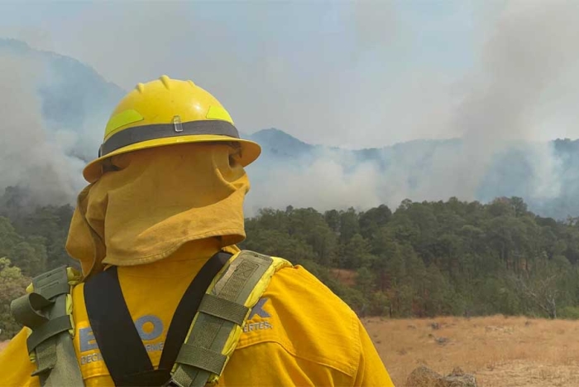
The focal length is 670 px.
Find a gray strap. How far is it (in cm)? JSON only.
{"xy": [166, 133], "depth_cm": 103.8}
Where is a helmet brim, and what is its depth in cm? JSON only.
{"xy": [245, 154], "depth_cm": 119.5}
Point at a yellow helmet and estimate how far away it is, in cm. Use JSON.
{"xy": [167, 122], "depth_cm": 105.0}
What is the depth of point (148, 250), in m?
0.975
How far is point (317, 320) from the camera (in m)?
0.975
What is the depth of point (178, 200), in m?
1.023
